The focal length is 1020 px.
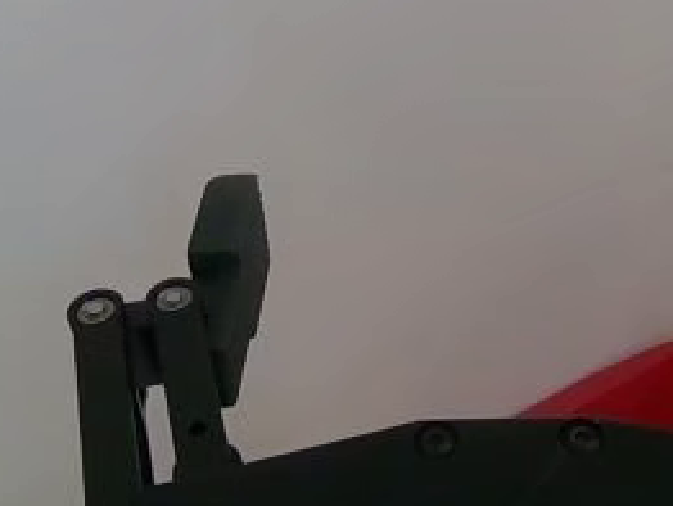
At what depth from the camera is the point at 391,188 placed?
0.41 metres

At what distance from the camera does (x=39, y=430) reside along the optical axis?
37.9cm

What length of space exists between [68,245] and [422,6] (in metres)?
0.16

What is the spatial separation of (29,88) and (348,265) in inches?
5.55

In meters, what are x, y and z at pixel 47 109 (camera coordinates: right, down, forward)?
(-0.097, -0.049, 0.351)

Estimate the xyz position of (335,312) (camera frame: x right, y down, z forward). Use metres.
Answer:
(0.000, 0.023, 0.418)

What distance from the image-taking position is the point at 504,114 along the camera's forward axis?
16.86 inches

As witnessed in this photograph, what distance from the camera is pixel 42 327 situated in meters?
0.37

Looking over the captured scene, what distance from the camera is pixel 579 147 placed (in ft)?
1.48

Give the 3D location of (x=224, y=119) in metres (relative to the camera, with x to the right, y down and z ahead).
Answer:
(-0.041, -0.050, 0.377)

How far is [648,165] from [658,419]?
124 mm

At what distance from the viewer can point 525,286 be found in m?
0.46

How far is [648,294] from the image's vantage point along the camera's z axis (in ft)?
1.61

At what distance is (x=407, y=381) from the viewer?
1.447ft

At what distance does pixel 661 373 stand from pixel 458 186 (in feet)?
0.48

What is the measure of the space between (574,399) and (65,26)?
0.28 metres

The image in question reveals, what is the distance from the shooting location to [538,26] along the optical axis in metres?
0.42

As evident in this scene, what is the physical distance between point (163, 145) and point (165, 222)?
0.093ft
